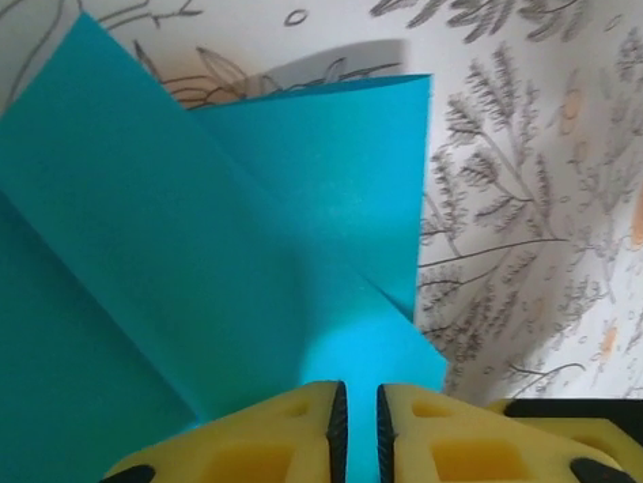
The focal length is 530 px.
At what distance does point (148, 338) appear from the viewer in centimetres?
7.5

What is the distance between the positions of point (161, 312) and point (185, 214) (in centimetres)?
1.4

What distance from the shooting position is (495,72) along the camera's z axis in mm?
122

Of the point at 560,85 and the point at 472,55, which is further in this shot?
the point at 560,85

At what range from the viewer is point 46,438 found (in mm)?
73

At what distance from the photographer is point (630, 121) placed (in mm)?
184

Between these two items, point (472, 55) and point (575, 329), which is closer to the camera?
point (472, 55)

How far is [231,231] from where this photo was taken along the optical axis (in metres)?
0.08

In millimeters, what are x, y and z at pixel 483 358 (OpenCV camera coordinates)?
(50, 36, 163)

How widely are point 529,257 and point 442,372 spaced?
0.05 metres

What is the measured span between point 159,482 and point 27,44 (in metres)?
0.05

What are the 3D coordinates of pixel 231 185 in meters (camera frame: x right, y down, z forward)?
(-0.012, -0.008, 0.074)

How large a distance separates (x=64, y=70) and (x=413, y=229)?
0.07m

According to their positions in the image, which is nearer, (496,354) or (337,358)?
(337,358)

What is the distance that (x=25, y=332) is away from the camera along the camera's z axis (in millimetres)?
66

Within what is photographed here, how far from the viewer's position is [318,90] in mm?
87

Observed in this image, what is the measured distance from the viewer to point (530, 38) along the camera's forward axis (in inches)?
4.97

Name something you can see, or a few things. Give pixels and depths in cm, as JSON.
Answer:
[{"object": "table", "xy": [566, 89], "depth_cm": 14.6}, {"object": "paper", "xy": [117, 293], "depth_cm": 7.0}]
